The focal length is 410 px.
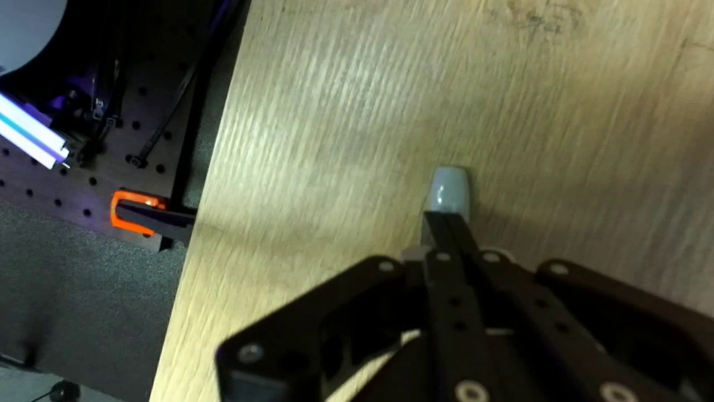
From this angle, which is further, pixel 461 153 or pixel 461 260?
pixel 461 153

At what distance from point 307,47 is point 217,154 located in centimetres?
7.1

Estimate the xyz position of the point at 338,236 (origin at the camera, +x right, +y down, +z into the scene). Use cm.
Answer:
(-1.1, 1.8, 21.3)

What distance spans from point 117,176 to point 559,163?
0.284m

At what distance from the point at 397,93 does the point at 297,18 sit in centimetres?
6.1

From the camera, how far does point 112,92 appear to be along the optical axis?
27.8 centimetres

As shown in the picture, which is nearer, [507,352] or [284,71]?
[507,352]

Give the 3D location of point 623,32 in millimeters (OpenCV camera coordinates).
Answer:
(115, -74, 180)

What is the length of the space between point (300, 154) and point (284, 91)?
3.2 centimetres

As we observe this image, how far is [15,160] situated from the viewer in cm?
29.9

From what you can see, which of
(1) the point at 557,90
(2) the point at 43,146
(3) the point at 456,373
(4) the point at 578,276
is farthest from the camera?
(2) the point at 43,146

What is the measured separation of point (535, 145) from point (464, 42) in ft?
0.189

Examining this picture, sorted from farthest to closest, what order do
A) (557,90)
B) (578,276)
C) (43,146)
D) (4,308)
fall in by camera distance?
(4,308)
(43,146)
(557,90)
(578,276)

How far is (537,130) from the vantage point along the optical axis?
0.188m

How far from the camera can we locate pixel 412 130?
0.644ft

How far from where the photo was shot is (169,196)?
287 mm

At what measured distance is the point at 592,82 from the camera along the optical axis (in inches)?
7.21

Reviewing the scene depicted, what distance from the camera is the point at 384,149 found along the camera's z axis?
0.201 metres

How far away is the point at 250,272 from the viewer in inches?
8.71

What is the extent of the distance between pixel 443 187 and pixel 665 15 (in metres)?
0.119

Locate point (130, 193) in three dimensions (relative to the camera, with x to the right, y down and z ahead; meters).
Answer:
(-0.160, -0.005, 0.286)

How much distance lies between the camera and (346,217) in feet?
0.693
